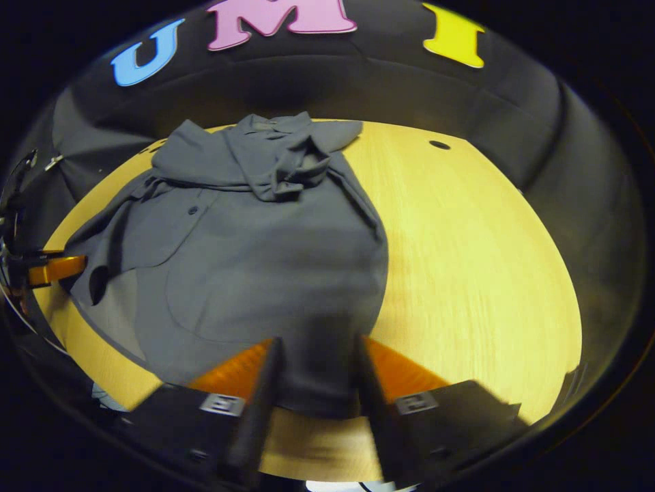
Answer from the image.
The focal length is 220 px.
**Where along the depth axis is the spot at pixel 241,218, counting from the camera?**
Around 8.5 inches.

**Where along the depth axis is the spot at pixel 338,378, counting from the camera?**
Around 4.6 inches.

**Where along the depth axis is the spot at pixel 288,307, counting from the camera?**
Around 5.9 inches.

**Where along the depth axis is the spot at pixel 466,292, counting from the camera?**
Around 6.3 inches.

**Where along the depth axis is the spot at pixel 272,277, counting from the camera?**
Around 6.6 inches.

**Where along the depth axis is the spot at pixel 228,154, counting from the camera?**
Around 11.4 inches.

